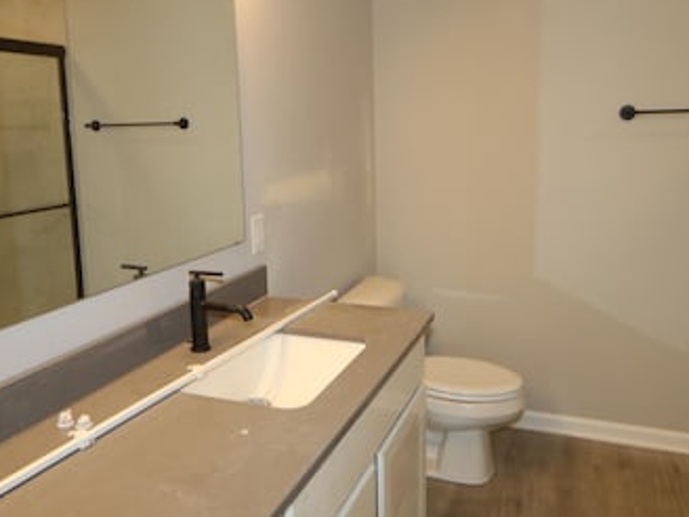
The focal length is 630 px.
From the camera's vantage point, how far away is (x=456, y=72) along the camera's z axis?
2.70 m

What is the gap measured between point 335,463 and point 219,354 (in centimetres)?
45

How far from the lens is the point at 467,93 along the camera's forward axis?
2703 millimetres

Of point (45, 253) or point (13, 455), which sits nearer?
point (13, 455)

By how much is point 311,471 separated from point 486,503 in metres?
1.58

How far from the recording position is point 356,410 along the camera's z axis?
1.23 meters

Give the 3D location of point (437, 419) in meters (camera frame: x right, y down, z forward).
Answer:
(0.35, 0.60, 2.40)

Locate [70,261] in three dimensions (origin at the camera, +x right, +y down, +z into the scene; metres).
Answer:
(-0.59, 0.00, 1.36)

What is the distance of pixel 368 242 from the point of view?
2909mm

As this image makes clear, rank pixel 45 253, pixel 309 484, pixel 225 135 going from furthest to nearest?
1. pixel 225 135
2. pixel 45 253
3. pixel 309 484

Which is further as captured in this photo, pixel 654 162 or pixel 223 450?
pixel 654 162

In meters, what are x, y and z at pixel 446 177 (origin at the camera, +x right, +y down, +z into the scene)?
(0.46, -0.37, 2.82)

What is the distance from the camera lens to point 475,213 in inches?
110

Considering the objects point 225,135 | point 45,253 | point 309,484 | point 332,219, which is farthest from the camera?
point 332,219

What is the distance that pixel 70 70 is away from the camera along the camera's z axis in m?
1.34

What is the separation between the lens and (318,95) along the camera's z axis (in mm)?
2282

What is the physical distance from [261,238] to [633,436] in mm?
1897

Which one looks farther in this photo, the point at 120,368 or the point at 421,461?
the point at 421,461

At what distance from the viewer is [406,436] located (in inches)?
64.9

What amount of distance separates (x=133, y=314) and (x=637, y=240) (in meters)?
2.04

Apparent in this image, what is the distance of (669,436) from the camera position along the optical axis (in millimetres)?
2706

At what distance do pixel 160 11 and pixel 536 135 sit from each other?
1675 millimetres

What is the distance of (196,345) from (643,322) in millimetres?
1965
